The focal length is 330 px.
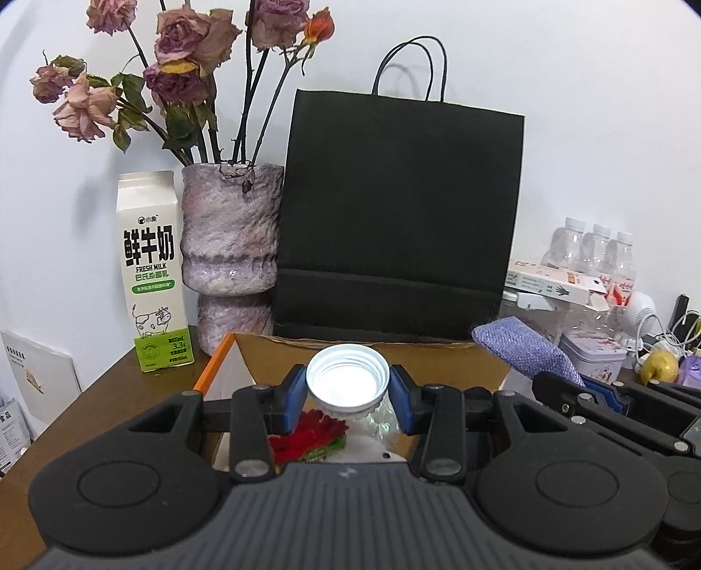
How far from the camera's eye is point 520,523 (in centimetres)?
3.9

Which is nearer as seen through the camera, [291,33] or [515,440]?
[515,440]

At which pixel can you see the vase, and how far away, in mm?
[230,259], 331 mm

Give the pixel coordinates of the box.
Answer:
(438, 364)

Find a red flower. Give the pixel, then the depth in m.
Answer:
[316, 432], 0.185 m

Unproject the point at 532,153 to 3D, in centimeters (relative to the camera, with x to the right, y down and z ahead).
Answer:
(26.7, -20.1, 38.9)

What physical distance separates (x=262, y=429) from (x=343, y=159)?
0.960ft

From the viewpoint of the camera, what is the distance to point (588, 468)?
0.158 ft

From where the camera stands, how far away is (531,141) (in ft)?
1.259

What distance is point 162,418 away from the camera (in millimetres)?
80

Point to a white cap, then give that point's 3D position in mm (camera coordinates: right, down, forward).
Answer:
(347, 380), at (-1, 41, 148)

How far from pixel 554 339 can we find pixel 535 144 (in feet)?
0.912

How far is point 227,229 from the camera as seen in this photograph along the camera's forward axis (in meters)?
0.320

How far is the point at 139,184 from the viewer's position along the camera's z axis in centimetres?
29.5

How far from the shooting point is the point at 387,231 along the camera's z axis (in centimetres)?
33.1

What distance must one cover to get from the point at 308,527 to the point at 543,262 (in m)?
0.502

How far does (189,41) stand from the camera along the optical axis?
186mm

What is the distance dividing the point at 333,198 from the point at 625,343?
1.783 ft

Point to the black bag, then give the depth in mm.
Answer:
(394, 219), 327 mm

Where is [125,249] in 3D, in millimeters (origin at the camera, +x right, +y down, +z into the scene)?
(-236, -45, 286)

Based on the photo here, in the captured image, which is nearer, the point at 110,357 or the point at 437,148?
the point at 437,148

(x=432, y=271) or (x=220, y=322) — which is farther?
(x=220, y=322)
